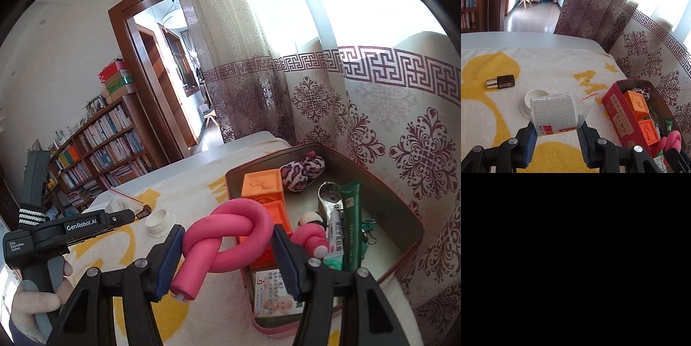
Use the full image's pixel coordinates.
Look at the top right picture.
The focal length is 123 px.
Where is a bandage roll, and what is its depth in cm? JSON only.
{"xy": [553, 113], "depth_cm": 10.4}
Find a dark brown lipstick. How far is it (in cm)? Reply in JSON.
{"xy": [501, 82], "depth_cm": 22.4}
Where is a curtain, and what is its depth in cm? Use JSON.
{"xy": [655, 57], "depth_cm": 35.2}
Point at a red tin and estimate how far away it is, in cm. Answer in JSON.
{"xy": [619, 111], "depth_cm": 22.1}
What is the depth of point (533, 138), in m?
0.094
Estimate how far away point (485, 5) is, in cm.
92.5
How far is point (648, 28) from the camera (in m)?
0.377
